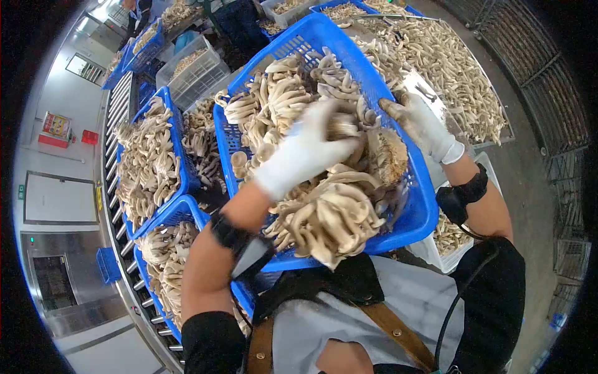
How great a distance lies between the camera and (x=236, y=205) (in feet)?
0.751

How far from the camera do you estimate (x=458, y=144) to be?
8.34 inches

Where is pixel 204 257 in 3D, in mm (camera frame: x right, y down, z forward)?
(-134, 86, 219)

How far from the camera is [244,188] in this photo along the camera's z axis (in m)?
0.231

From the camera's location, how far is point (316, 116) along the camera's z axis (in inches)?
8.87

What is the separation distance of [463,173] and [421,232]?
121mm

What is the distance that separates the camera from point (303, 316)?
0.217 meters

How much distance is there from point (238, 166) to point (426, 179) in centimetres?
34.1

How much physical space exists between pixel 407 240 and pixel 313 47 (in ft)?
1.783

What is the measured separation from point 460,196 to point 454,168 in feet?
0.150

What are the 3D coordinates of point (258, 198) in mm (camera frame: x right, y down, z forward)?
(-57, 7, 228)

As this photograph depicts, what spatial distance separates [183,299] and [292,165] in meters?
0.241

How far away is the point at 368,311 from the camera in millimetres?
189

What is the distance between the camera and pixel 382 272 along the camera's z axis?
240 mm

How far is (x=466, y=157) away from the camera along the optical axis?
213mm

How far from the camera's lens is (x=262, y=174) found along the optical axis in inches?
9.01

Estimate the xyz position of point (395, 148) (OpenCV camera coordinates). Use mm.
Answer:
(143, -71, 274)
